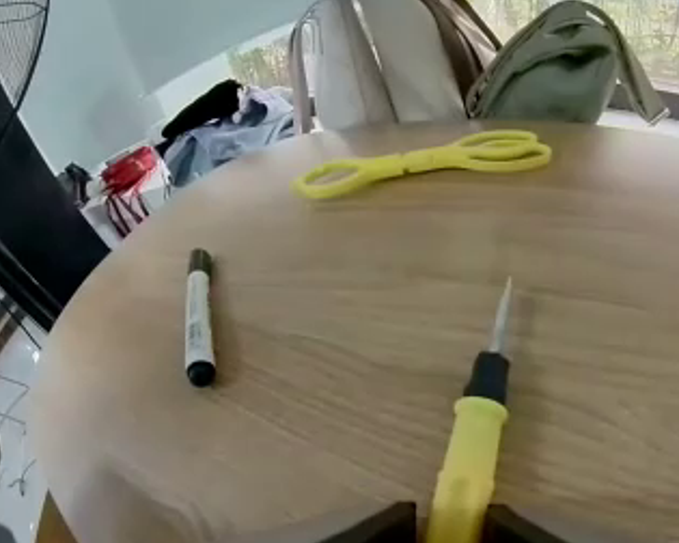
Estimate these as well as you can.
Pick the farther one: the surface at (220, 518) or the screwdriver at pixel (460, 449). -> The surface at (220, 518) is farther.
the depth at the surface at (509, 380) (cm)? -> It's 11.5 centimeters away.
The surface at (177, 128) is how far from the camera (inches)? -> I'd estimate 31.4 inches.
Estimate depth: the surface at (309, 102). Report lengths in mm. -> 543 millimeters or so.
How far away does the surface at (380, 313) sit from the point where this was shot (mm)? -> 176 millimeters, roughly.
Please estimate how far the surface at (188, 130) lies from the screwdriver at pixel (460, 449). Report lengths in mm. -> I'd say 896 millimeters.
